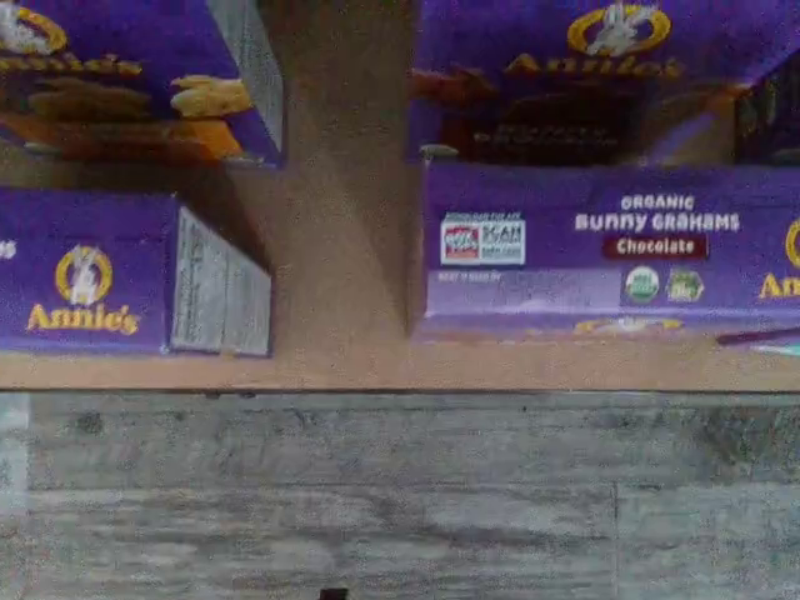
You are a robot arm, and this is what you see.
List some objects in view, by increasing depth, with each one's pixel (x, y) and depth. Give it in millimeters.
purple cracker box: [83, 271]; 217 mm
purple cracker box: [510, 253]; 219 mm
purple cracker box: [168, 81]; 298 mm
purple cracker box: [541, 83]; 303 mm

